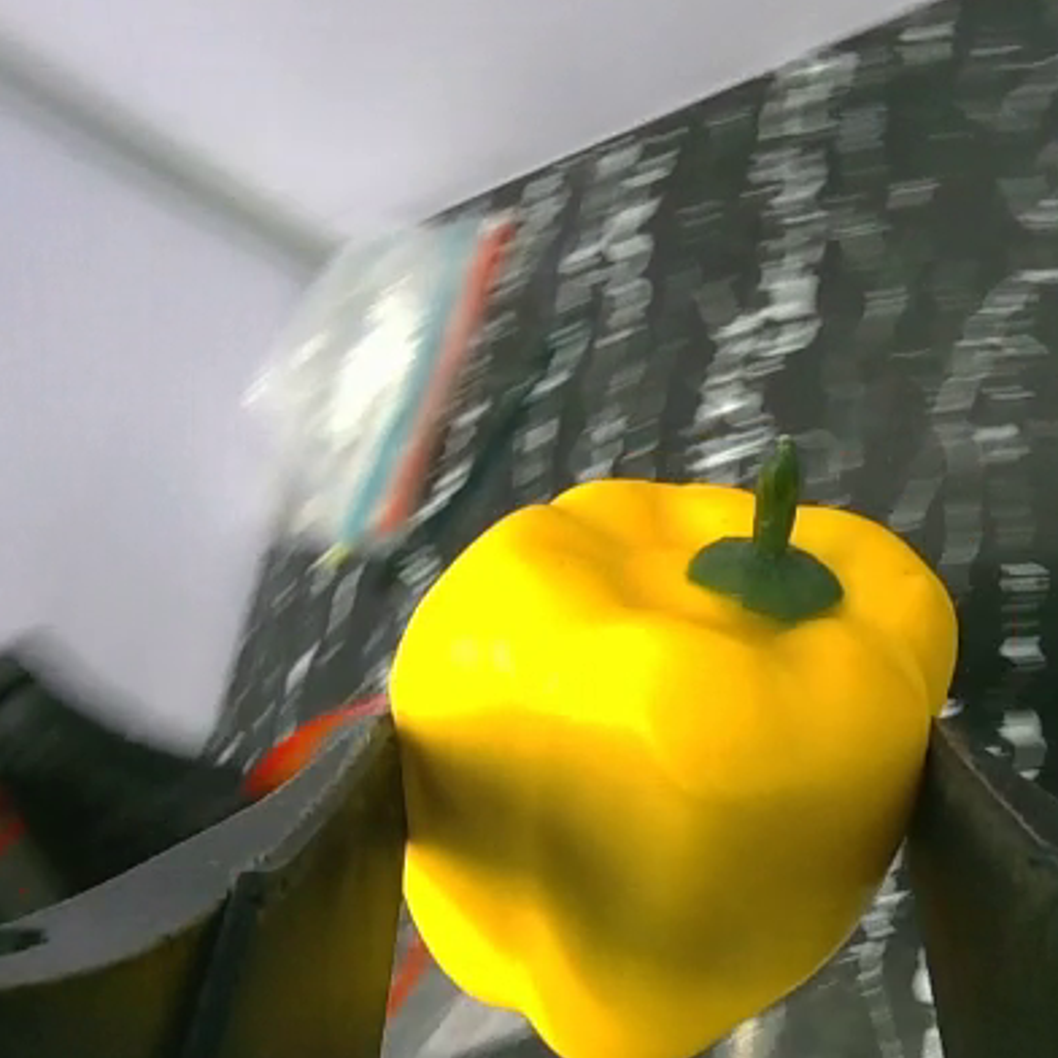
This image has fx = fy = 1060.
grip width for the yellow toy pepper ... 0.070 metres
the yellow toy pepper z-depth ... 0.120 metres
